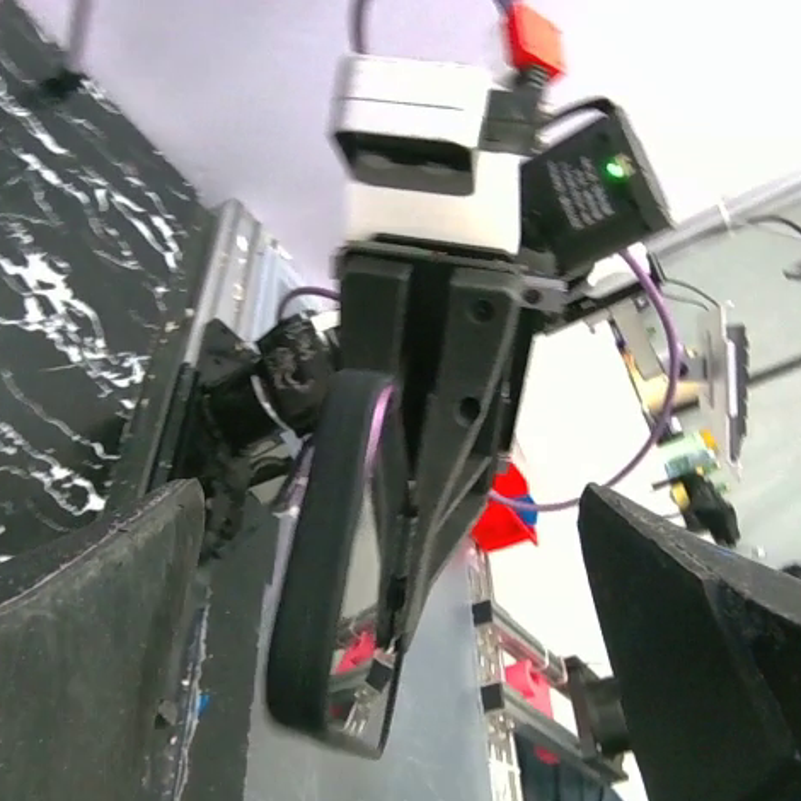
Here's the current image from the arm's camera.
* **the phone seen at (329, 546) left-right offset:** left 1 centimetre
